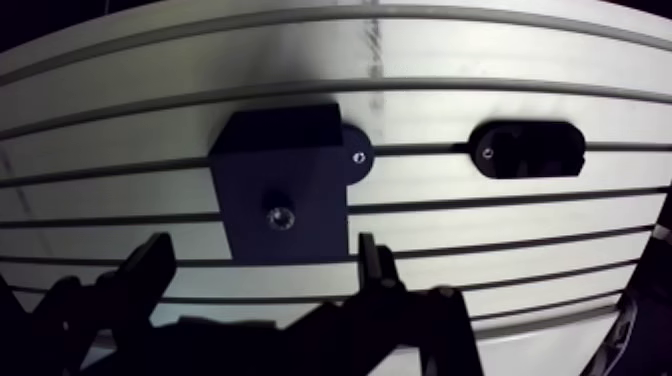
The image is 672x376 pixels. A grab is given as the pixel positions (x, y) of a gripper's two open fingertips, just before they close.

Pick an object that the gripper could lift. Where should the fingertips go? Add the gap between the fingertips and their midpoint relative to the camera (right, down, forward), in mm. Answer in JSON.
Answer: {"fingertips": [[516, 107], [532, 182]], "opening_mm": 69, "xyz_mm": [147, -39, 263]}

